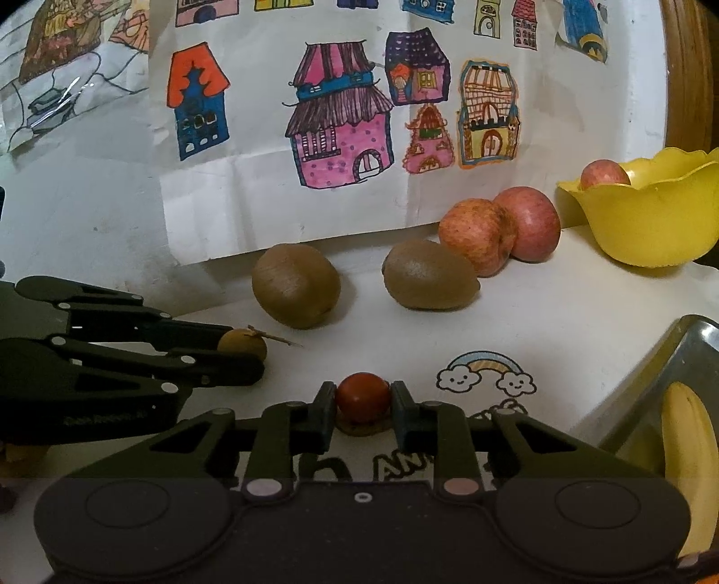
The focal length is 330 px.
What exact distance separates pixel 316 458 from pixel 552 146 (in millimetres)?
370

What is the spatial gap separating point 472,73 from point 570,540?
0.308 m

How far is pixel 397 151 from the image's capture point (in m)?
0.236

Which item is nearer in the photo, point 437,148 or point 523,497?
point 523,497

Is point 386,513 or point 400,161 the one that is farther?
point 400,161

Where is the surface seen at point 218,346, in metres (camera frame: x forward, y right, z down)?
(0.177, -0.082, 0.021)

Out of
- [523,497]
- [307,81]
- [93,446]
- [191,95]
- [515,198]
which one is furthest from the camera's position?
[515,198]

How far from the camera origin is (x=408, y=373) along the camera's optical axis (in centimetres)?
18.8

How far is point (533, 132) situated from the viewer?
27.6 centimetres

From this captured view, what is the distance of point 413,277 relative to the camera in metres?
0.216

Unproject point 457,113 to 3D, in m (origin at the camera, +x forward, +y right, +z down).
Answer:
(0.237, 0.078, -0.162)

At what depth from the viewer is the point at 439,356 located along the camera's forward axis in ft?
0.649

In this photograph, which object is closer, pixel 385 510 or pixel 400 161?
pixel 385 510

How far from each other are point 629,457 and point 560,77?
1.192ft

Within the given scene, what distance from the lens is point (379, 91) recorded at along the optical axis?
0.208 metres

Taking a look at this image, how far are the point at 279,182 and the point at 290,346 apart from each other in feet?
0.373

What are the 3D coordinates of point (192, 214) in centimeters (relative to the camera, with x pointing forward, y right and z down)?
(20.5, -11.8, -6.5)

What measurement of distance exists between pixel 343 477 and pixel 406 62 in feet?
0.884

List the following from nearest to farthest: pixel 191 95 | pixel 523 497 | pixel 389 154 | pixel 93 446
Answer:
pixel 523 497, pixel 93 446, pixel 191 95, pixel 389 154

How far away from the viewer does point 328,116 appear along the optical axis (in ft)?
0.681

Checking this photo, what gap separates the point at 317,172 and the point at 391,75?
93mm

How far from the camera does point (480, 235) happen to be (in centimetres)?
23.7

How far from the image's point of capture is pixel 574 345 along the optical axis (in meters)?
0.196
